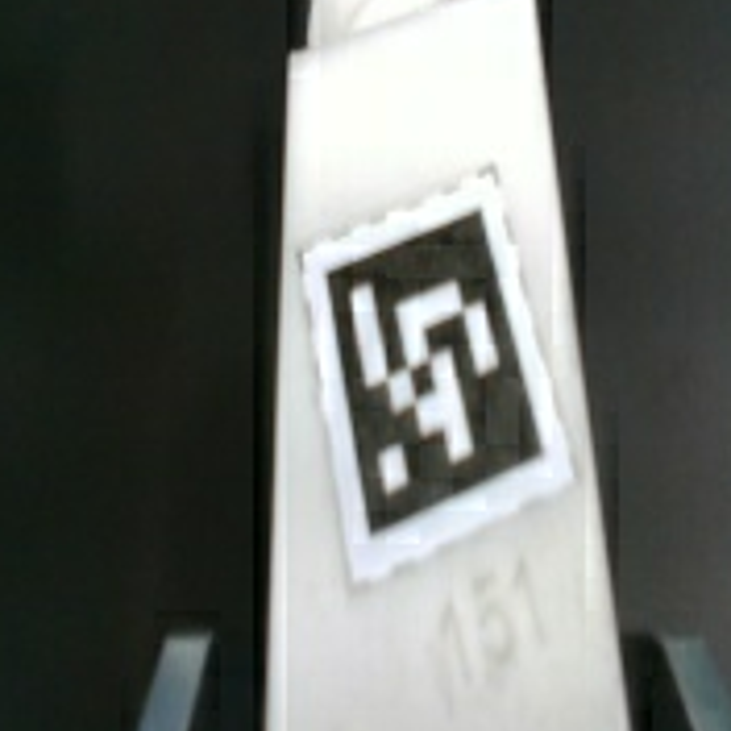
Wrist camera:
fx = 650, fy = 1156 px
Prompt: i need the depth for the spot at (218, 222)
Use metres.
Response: Its depth is about 0.123 m.

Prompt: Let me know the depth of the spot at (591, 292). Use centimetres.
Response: The depth is 11.7 cm.

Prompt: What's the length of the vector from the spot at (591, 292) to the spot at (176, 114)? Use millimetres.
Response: About 82 mm.

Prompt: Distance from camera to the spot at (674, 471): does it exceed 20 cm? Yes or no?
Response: no

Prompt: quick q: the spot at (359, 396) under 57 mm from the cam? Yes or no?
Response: no

